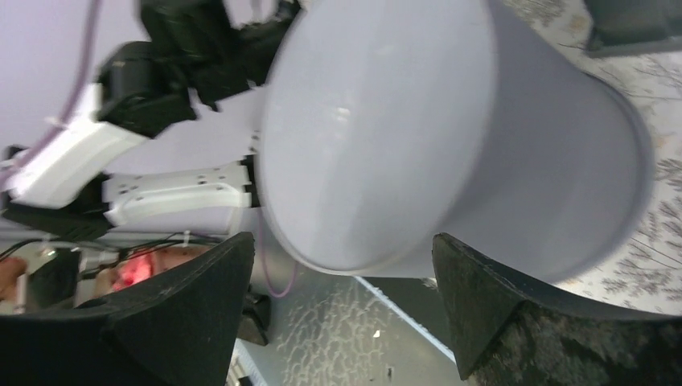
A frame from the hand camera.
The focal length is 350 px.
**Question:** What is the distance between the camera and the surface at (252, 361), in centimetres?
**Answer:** 77.5 cm

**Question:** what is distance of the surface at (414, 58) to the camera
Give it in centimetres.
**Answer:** 16.9 cm

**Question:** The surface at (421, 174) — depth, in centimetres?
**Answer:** 16.3 cm

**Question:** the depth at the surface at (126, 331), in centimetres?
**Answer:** 6.4 cm

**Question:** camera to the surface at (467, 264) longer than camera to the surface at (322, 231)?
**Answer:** Nope

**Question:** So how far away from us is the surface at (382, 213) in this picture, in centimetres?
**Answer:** 17.9 cm

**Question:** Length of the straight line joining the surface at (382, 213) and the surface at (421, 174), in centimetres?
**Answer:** 3.0 cm

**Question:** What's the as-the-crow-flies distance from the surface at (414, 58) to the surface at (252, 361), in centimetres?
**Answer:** 78.4 cm

